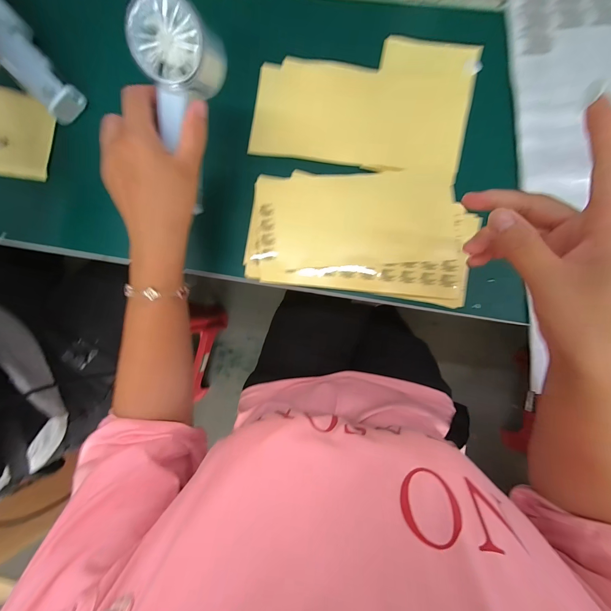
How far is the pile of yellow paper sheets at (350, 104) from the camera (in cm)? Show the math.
Edges: (256, 90), (469, 115)
True size ≈ 24.7 cm
Apparent size = √((469 - 256)² + (115 - 90)²) = 214 px
Focal length ≈ 280 px
Distance = focal length × true size / apparent size = 280 × 24.7 / 214 = 32.3 cm
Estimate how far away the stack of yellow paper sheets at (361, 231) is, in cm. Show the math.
Edges: (253, 195), (479, 227)
True size ≈ 25.6 cm
Apparent size = √((479 - 253)² + (227 - 195)²) = 228 px
Distance = focal length × true size / apparent size = 280 × 25.6 / 228 = 31.4 cm
